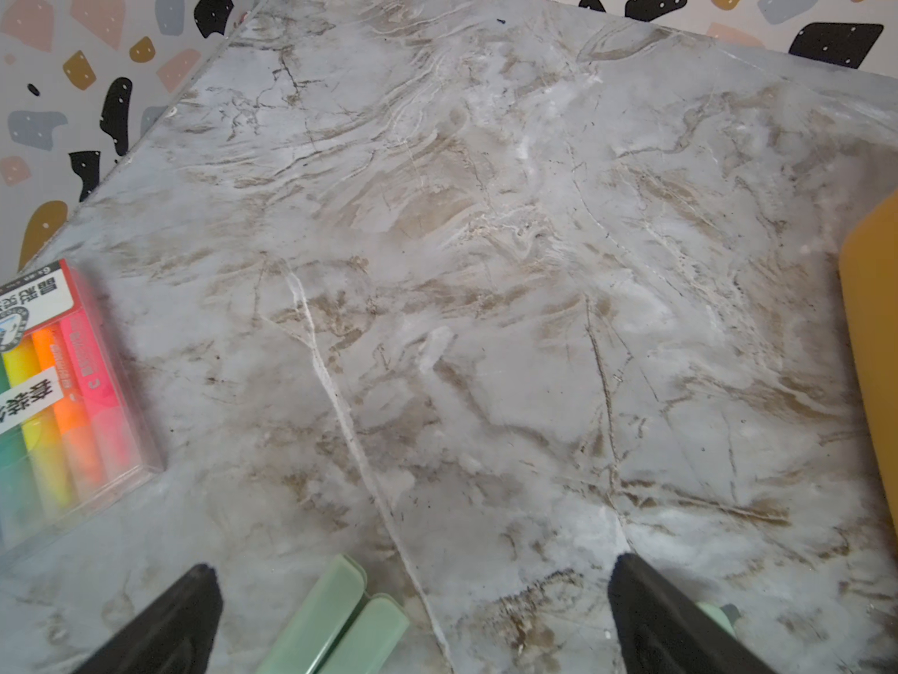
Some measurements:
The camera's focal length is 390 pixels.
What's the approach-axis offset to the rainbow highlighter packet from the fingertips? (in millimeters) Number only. 90
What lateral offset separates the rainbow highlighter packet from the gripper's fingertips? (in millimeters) 184 left
